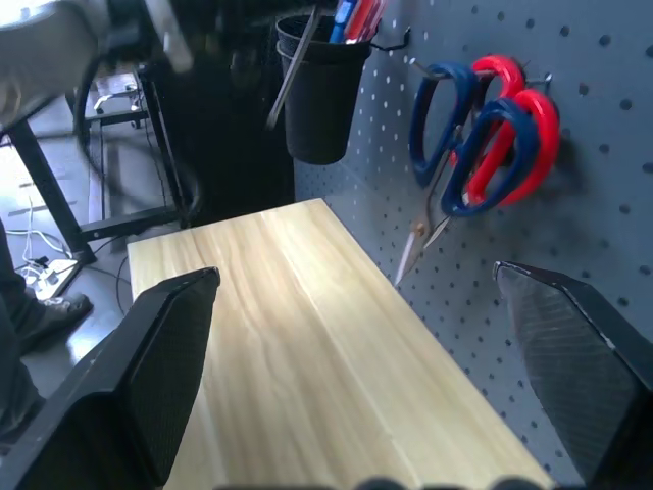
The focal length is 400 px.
**Question:** Where along the depth axis is the black cup located at x=318, y=92, counting from the camera?
**Answer:** about 33.6 centimetres

**Question:** I'm trying to figure out if the spot at x=466, y=201 or the spot at x=431, y=286 is closer to the camera. Which?
**Answer:** the spot at x=466, y=201

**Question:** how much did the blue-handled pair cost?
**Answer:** can't tell from the photo

**Question:** How much distance separates the camera from the scissors located at x=452, y=124?
**Answer:** about 25.7 centimetres

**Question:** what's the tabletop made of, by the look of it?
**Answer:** light-colored wood

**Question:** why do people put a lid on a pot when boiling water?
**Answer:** it traps the heat so the water boils faster.

**Question:** Is the spot at x=234, y=304 more than 70 centimetres from where the picture was taken?
**Answer:** no

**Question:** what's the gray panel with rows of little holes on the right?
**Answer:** a pegboard

